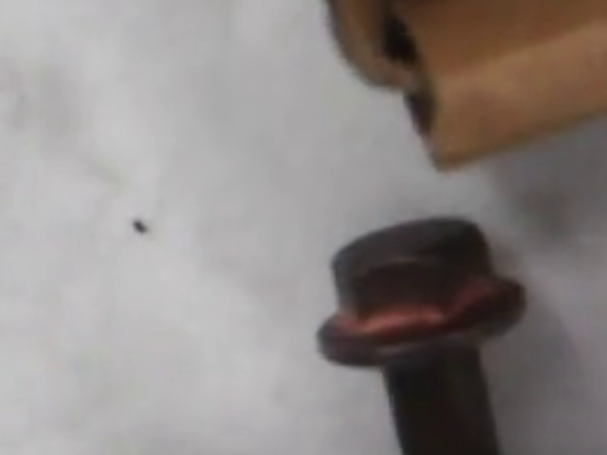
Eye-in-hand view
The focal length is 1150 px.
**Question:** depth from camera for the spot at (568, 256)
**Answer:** About 0.118 meters from the camera.

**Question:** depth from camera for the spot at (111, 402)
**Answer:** About 0.123 meters from the camera.

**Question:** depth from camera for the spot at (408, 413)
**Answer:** About 0.111 meters from the camera.

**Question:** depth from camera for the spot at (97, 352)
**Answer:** About 0.122 meters from the camera.

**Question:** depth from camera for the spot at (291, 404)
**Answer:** About 0.122 meters from the camera.

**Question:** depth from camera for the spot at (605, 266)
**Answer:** About 0.118 meters from the camera.

